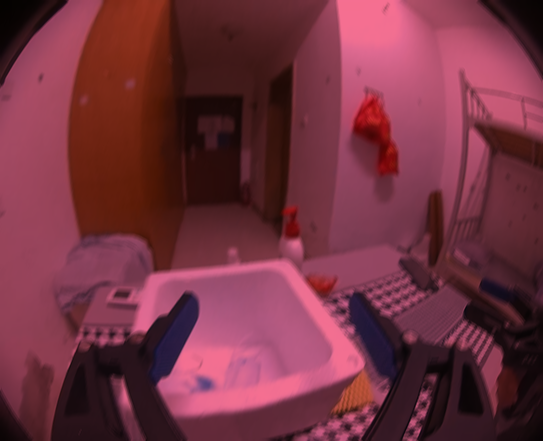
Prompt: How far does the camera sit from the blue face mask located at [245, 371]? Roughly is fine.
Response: 24 cm.

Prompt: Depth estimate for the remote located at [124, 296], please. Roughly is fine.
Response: 37 cm.

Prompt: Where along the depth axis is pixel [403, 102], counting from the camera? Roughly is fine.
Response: 126 cm.

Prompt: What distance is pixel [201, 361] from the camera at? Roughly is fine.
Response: 25 cm.

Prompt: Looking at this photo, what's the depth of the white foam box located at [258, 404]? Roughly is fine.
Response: 10 cm.

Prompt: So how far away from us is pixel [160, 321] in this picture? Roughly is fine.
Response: 8 cm.

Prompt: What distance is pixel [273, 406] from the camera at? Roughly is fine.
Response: 10 cm.

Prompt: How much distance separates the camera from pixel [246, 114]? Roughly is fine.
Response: 329 cm.

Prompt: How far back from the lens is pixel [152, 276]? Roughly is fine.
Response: 22 cm.

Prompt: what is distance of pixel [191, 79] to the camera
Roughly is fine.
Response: 270 cm.

